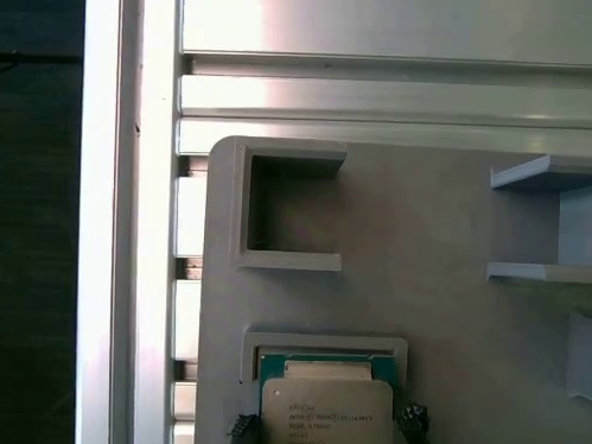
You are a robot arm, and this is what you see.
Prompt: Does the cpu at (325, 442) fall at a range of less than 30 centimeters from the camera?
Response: Yes.

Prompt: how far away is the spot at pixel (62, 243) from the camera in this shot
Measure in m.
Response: 1.007 meters.

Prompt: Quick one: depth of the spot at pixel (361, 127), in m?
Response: 0.187 meters.

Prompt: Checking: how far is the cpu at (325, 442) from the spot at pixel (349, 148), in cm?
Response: 10.4 centimeters.

